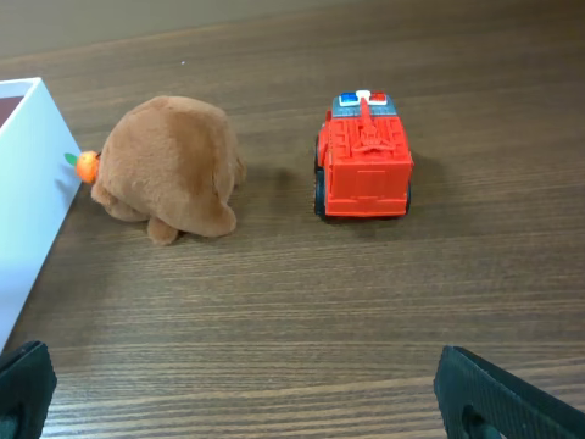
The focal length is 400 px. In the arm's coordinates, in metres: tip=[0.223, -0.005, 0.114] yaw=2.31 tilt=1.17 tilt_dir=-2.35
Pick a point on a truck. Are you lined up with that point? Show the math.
Truck: pixel (366, 156)
Spot straight below the gripper: below the picture
Error right in the picture ≈ 0.065 m
Error up in the picture ≈ 0.147 m
Picture right, in the arm's axes = (cos(yaw), sin(yaw)) = (cos(2.31), sin(2.31)) = (-0.674, 0.739)
Picture up, in the arm's axes = (-sin(yaw), cos(yaw)) = (-0.739, -0.674)
Move = error right · picture right + error up · picture up = 0.065 · (-0.674, 0.739) + 0.147 · (-0.739, -0.674) = (-0.152, -0.051) m
Goal = tip + move = (0.223, -0.005) + (-0.152, -0.051) = (0.071, -0.056) m
Length of the move = √((-0.152)² + (-0.051)²) = 0.160 m
Lined up (within 0.02 m)? 0.160 ≥ 0.02, so no
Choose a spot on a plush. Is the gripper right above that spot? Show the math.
Plush: pixel (171, 165)
Spot straight below the gripper: below the picture
Error right in the picture ≈ -0.055 m
Error up in the picture ≈ 0.156 m
Picture right, in the arm's axes = (cos(yaw), sin(yaw)) = (cos(2.31), sin(2.31)) = (-0.674, 0.739)
Picture up, in the arm's axes = (-sin(yaw), cos(yaw)) = (-0.739, -0.674)
Move = error right · picture right + error up · picture up = -0.055 · (-0.674, 0.739) + 0.156 · (-0.739, -0.674) = (-0.078, -0.146) m
Goal = tip + move = (0.223, -0.005) + (-0.078, -0.146) = (0.145, -0.151) m
Length of the move = √((-0.078)² + (-0.146)²) = 0.166 m
Lined up (within 0.02 m)? 0.166 ≥ 0.02, so no
